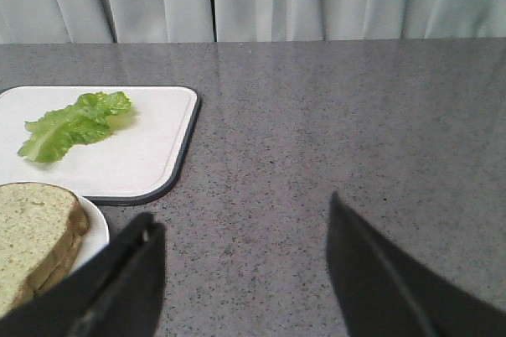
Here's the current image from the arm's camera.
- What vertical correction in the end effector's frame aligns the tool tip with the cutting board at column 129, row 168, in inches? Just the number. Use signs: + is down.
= 5.4
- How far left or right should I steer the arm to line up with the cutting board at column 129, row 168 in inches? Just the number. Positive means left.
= 4.9
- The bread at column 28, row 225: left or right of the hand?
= left
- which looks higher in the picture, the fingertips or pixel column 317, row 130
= pixel column 317, row 130
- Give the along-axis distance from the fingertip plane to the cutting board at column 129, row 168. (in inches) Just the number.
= 12.7
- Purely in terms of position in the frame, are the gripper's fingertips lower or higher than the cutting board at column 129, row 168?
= lower
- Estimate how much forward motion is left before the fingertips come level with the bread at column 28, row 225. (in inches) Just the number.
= 7.9
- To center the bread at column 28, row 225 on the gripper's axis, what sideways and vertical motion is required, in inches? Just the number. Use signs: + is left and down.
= 7.1, 5.2
